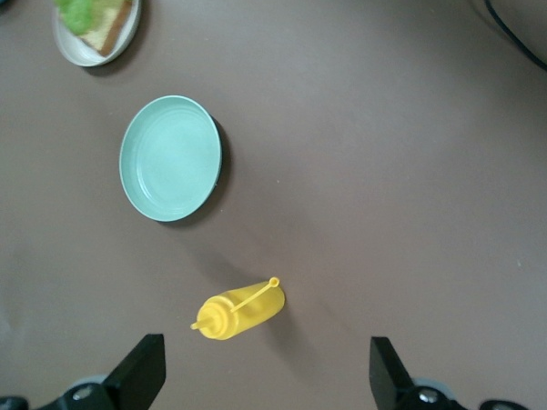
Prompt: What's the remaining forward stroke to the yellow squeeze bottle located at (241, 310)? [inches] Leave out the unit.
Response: 8.1

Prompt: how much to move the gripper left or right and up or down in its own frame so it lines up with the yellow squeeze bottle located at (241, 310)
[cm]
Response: left 4.2, down 6.5

